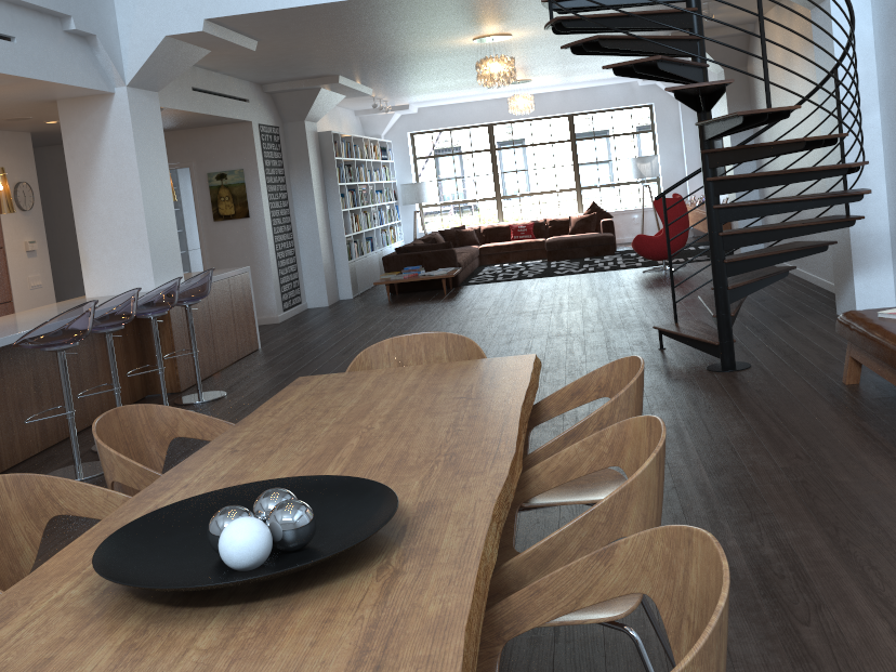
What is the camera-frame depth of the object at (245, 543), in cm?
182.6
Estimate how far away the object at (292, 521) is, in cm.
189.5
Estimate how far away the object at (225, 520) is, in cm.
191.7
